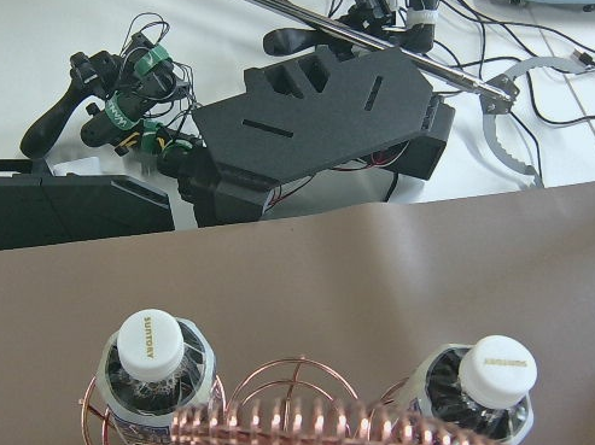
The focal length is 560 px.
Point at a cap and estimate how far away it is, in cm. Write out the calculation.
Location: (497, 370)
Endpoints: (472, 398), (523, 346)
Size in the image = √((523 − 472)² + (398 − 346)²) = 73 px
Physical size ≈ 3.4 cm
Depth = focal length × physical size / size in the image = 560 × 3.4 / 73 = 26.1 cm
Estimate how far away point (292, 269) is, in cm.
51.2
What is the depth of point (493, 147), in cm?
68.9
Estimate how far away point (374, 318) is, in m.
0.492
